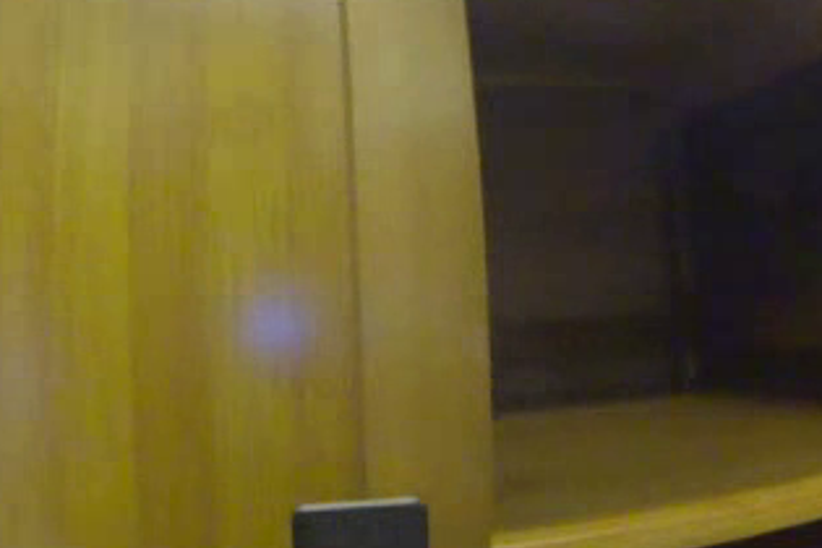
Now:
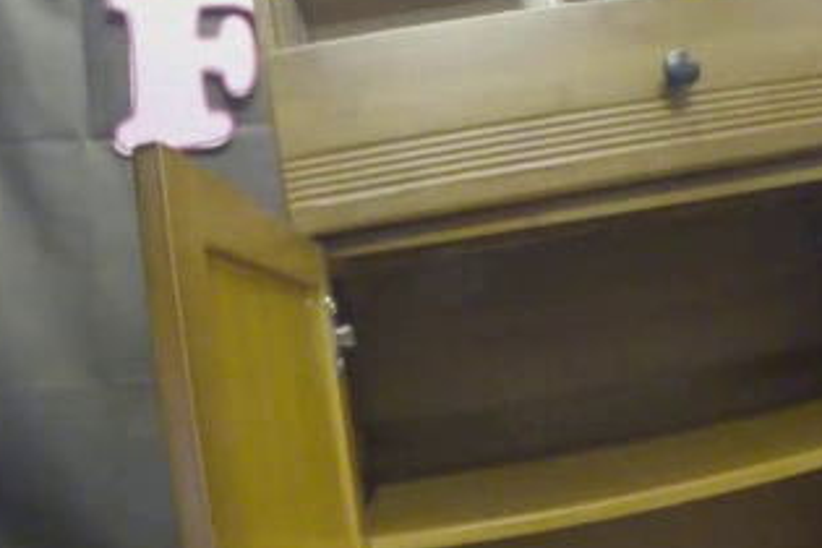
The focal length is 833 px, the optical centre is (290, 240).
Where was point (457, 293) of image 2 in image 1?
hidden
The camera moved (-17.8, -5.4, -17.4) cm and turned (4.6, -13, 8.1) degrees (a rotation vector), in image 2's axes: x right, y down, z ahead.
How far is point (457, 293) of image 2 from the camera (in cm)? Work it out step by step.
Same point in image 1: hidden, so can't triangulate
Estimated depth ≈ 57.7 cm
